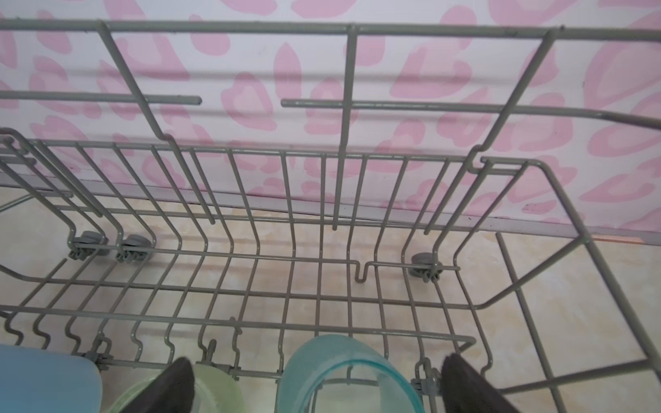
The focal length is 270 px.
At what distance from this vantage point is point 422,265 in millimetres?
290

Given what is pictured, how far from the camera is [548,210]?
0.394 metres

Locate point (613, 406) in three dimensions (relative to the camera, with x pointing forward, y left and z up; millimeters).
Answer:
(263, -262, -175)

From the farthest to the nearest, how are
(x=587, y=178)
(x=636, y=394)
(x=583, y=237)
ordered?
(x=587, y=178) → (x=636, y=394) → (x=583, y=237)

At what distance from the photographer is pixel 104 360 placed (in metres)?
0.219

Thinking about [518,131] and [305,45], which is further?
[518,131]

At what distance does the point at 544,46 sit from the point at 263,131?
0.258 metres

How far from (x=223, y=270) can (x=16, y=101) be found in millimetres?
313

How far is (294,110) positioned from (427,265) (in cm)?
21.1

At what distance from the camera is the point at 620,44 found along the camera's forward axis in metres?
0.246

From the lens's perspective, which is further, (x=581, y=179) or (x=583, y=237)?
(x=581, y=179)

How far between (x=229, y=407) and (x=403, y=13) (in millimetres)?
291

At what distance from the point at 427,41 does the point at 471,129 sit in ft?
0.349

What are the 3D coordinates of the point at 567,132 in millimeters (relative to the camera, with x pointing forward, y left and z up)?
(305, -248, 72)

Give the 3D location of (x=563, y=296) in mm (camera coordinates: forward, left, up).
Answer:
(326, -266, -97)

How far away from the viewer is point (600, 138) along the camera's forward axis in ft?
1.012

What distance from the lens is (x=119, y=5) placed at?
0.773 feet

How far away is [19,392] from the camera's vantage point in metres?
0.145

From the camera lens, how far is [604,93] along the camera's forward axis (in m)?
0.274

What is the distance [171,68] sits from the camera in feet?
0.895

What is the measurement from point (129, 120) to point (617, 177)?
58.5 centimetres

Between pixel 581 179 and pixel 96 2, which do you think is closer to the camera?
pixel 96 2

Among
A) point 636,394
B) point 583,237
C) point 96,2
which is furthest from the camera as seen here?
point 636,394
